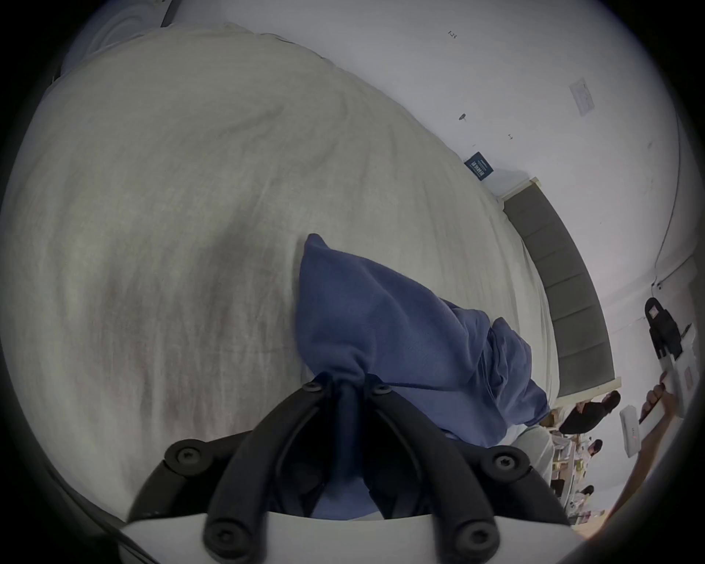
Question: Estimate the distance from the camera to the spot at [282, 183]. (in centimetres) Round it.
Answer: 14 centimeters

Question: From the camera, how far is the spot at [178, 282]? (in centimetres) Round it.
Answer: 8 centimeters

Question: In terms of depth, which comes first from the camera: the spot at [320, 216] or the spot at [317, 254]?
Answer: the spot at [317, 254]

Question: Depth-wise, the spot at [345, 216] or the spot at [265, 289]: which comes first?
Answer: the spot at [265, 289]

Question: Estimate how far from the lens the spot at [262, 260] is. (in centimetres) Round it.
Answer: 11 centimeters

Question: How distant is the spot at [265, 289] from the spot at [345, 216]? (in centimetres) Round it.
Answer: 9 centimeters

